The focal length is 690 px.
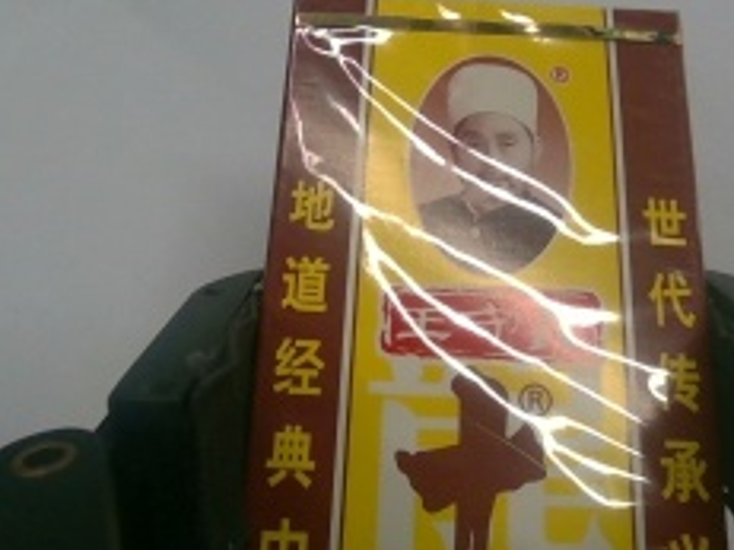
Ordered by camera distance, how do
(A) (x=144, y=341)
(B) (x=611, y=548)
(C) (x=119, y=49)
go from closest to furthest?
(B) (x=611, y=548), (A) (x=144, y=341), (C) (x=119, y=49)

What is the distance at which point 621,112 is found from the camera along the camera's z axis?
93 millimetres

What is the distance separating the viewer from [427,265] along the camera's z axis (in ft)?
0.288

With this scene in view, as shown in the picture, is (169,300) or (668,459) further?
(169,300)

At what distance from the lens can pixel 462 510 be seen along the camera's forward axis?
0.078 m

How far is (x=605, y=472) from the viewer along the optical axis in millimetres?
78

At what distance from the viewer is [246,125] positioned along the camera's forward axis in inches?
7.03

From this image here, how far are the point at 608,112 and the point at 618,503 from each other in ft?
0.169

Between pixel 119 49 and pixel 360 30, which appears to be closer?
pixel 360 30

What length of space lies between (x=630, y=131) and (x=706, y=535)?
0.171 feet

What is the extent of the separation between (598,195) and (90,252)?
0.406ft

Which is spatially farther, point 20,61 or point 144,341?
point 20,61

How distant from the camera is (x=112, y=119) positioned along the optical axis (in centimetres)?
18.4

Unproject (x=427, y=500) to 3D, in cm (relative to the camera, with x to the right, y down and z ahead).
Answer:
(0.7, 2.6, 7.8)

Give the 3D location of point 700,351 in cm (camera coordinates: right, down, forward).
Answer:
(4.1, 0.9, 8.2)

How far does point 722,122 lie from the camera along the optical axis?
16.3 cm

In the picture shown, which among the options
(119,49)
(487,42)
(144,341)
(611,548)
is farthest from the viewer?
(119,49)

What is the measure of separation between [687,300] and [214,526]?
0.062 m

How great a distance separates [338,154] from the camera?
0.093 metres

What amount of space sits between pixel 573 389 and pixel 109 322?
114 millimetres

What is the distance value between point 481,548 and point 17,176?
0.154 meters

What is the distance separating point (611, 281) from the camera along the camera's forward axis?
0.281ft

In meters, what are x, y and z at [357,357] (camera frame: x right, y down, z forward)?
(-0.001, 0.010, 0.084)
